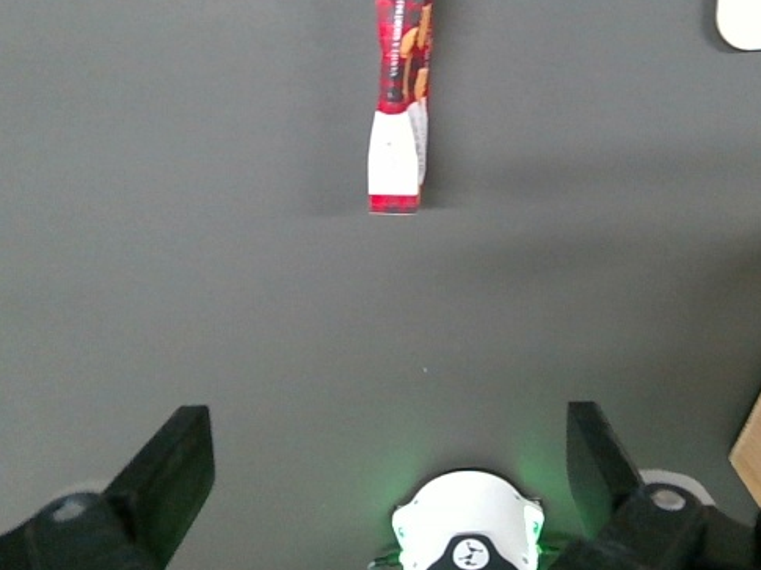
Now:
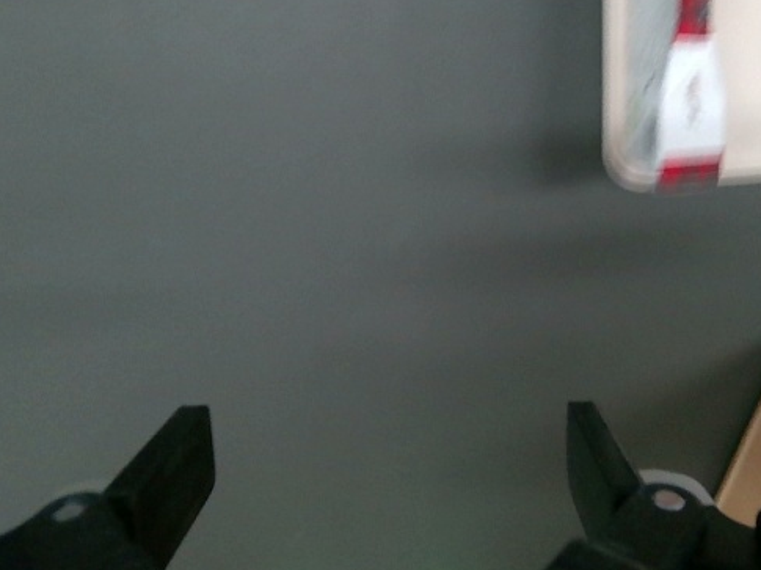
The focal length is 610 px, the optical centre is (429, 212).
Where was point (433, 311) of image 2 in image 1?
[561, 162]
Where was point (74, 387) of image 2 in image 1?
[251, 225]
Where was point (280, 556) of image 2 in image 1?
[412, 383]
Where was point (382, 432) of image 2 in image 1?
[508, 271]
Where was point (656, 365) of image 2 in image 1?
[747, 214]
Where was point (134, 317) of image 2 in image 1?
[307, 164]
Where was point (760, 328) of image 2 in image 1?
out of view
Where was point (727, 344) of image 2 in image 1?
out of view
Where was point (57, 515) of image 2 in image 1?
on the gripper
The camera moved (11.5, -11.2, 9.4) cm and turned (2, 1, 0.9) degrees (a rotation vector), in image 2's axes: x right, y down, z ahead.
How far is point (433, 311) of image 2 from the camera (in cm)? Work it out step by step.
In image 1: (561, 162)
Lens distortion: small
Corrected for the turn = (561, 162) rotated by (-2, -1, -0.9) degrees = (549, 182)
Shift in y = 182 - 311 = -129 px
Pixels from centre = 182 - 212 = -30 px
Depth = (focal length * move down - pixels from centre * move ahead) / shift = (610 * (-11.2) - (-30) * 9.4) / (-129) = (-6832 - (-282)) / (-129) = -6550 / (-129) = 50.8 cm
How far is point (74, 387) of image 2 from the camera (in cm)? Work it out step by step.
In image 1: (251, 225)
Lens distortion: small
Corrected for the turn = (251, 225) rotated by (-2, -1, -0.9) degrees = (240, 249)
Shift in x = 240 - 74 = 166 px
Pixels from centre = 240 - 429 = -189 px
Depth = (focal length * move right - pixels from centre * move ahead) / shift = (610 * 11.5 - (-189) * 9.4) / 166 = (7015 - (-1776.6)) / 166 = 8791.6 / 166 = 53.0 cm
